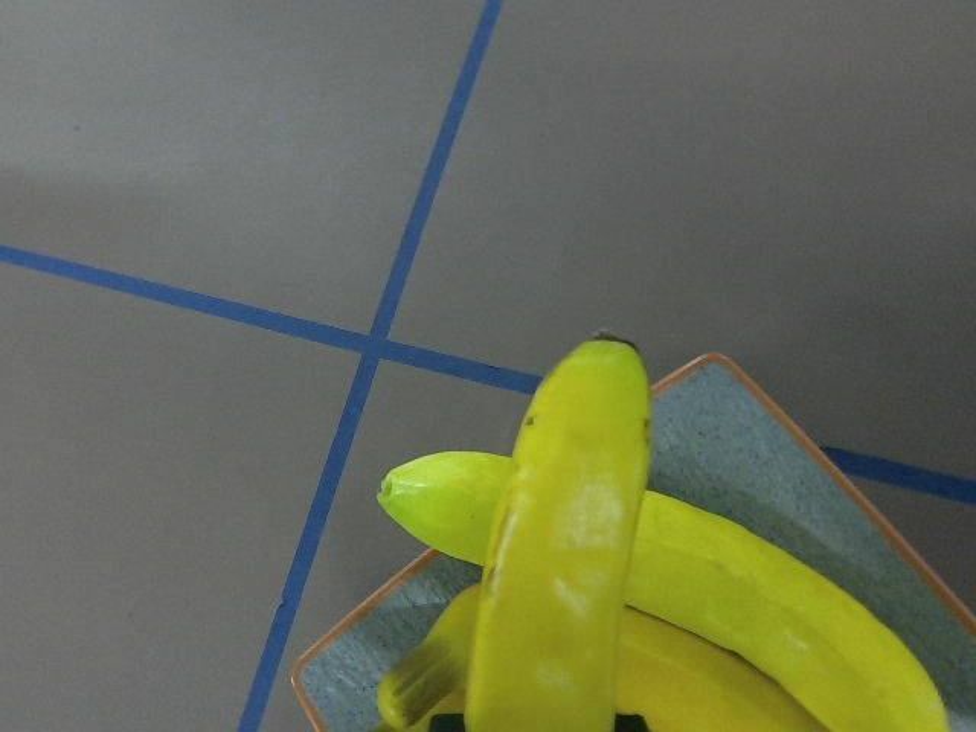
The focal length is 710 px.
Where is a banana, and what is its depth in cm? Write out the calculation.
Position in the image: (546, 629)
Opposite edges: (491, 528), (630, 547)
Size in pixels = sqrt((630 - 491)^2 + (547 - 528)^2) = 140 px
Actual size ≈ 2.9 cm
Depth = focal length * actual size / size in pixels = 710 * 2.9 / 140 = 14.7 cm
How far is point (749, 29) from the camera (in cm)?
36.6
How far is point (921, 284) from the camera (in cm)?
31.6
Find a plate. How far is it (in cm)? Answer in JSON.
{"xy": [729, 453], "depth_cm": 26.3}
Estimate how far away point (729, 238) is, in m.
0.34
